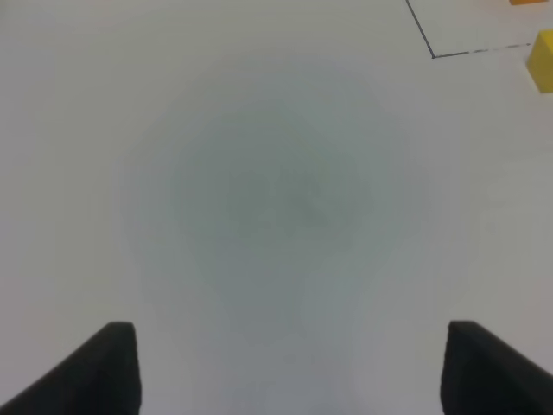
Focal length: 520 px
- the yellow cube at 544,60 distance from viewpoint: 48.7 centimetres
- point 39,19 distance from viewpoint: 59.1 centimetres
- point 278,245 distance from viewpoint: 40.8 centimetres
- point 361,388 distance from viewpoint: 34.4 centimetres
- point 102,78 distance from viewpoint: 52.8 centimetres
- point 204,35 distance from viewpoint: 55.9 centimetres
